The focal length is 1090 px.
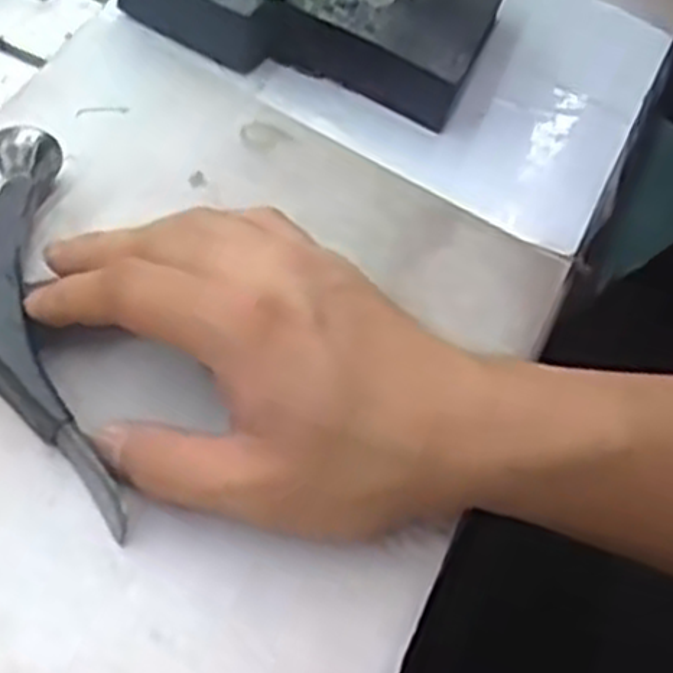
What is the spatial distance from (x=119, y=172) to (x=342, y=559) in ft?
0.615

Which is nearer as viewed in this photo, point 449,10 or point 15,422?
point 15,422

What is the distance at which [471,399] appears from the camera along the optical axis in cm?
35.0

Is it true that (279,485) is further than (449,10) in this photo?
No

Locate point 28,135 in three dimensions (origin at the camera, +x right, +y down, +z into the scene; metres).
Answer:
(-0.123, -0.080, 0.424)

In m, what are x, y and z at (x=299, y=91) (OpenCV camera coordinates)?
(-0.017, -0.112, 0.494)

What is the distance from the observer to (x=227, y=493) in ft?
1.151

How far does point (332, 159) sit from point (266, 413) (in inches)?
6.56

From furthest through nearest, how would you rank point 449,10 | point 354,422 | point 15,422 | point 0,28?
point 0,28
point 449,10
point 15,422
point 354,422

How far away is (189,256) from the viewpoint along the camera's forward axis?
368 millimetres

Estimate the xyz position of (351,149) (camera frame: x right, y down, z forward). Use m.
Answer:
(0.007, -0.085, 0.491)

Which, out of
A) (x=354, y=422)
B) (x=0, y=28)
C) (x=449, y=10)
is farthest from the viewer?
(x=0, y=28)

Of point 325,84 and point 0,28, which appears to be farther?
point 0,28

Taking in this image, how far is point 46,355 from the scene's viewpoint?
399mm

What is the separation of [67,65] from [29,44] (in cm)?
9.1

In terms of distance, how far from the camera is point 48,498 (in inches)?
14.69

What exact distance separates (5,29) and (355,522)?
361mm

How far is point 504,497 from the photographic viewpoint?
1.179 feet

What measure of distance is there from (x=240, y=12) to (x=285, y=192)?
3.54 inches

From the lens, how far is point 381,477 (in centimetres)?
34.4

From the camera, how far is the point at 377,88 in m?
0.487

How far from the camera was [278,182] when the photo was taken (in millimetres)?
459

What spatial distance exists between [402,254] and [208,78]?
0.129 m
